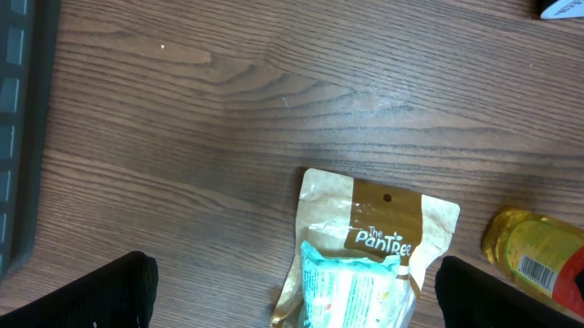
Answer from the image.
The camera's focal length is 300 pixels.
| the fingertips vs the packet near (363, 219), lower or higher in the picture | Lower. |
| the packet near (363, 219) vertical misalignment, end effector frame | Down by 8 cm. |
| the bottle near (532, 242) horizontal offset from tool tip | Right by 19 cm. |
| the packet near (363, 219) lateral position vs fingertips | Right by 6 cm. |
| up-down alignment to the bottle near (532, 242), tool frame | Down by 8 cm. |
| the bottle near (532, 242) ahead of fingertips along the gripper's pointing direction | 11 cm. |
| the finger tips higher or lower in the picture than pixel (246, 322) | Higher. |
